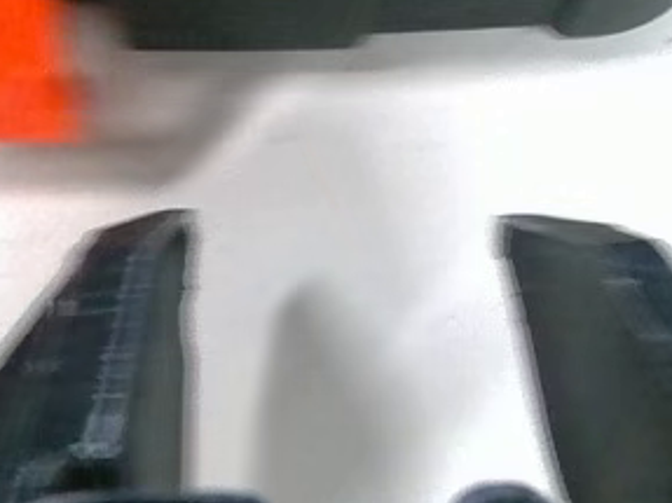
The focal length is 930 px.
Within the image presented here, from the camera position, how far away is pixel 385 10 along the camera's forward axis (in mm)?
138

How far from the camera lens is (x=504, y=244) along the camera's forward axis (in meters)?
0.115

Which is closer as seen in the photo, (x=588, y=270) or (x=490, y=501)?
(x=490, y=501)

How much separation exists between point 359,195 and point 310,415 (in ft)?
0.112

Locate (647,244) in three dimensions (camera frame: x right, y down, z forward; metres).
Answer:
(0.028, -0.001, 0.086)

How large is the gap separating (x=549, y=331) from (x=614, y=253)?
0.014 m

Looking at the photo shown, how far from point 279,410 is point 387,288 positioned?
0.023 meters

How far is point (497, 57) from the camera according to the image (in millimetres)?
150

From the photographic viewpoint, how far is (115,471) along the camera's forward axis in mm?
62

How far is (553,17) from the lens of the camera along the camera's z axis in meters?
0.148

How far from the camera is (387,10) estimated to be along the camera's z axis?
0.452 ft

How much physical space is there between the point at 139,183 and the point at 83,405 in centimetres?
7.4

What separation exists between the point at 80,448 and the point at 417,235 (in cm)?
8.1

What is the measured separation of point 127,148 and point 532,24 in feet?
0.222

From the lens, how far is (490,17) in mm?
144

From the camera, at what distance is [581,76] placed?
0.150m

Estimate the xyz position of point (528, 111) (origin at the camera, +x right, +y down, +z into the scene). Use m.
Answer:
(0.030, -0.022, 0.146)

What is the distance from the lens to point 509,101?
0.146 m

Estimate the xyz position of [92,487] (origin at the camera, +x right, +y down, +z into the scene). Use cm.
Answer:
(-1.6, 1.6, 6.2)
